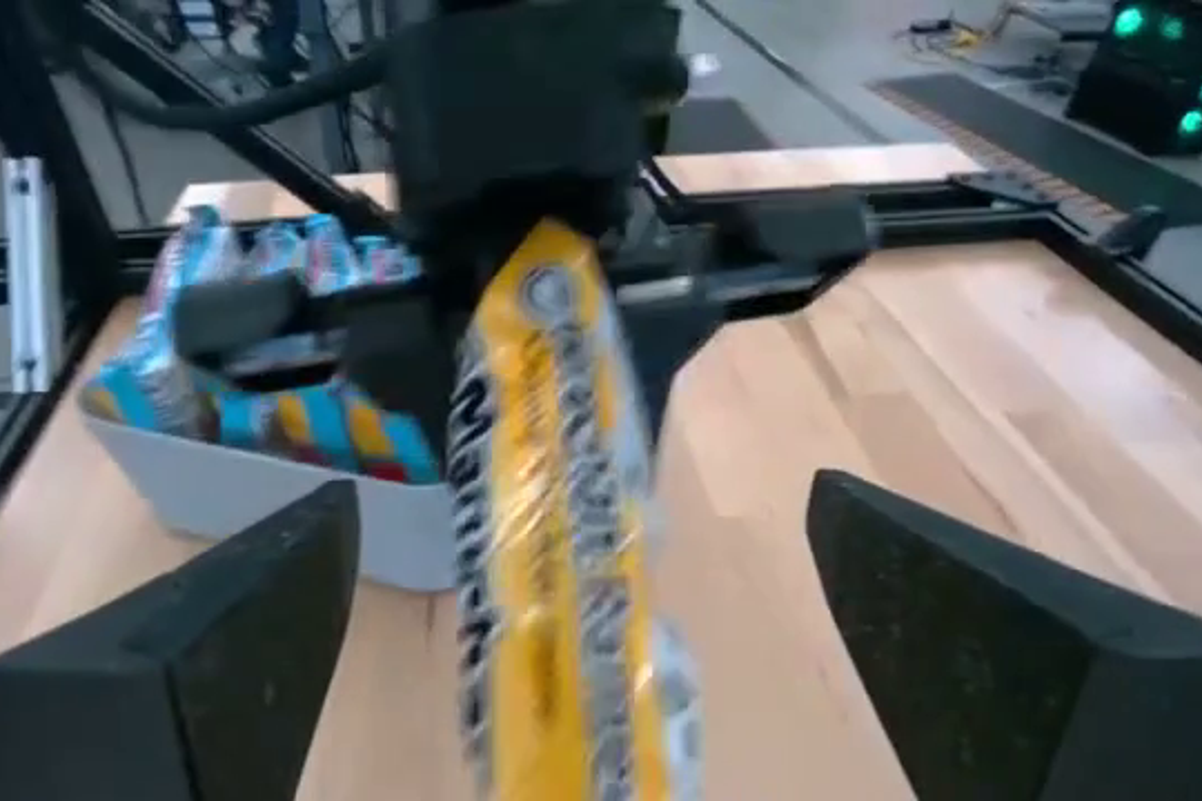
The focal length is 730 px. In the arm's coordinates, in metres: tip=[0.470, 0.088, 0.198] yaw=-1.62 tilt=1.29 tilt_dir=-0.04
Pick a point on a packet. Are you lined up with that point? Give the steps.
Packet: at (544, 555)
Where the gripper would land if it went straight down: (580, 596)
Error right in the picture ≈ -0.005 m
Error up in the picture ≈ 0.007 m
Picture right, in the arm's axes = (cos(yaw), sin(yaw)) = (cos(-1.62), sin(-1.62)) = (-0.049, -0.999)
Picture up, in the arm's axes = (-sin(yaw), cos(yaw)) = (0.999, -0.049)
Move = error right × picture right + error up × picture up = -0.005 × (-0.049, -0.999) + 0.007 × (0.999, -0.049) = (0.007, 0.005) m
New position = tip + move = (0.470, 0.088) + (0.007, 0.005) = (0.477, 0.093) m
Length of the move = √(0.007² + 0.005²) = 0.009 m
Lined up (within 0.02 m)? 0.009 < 0.02, so yes
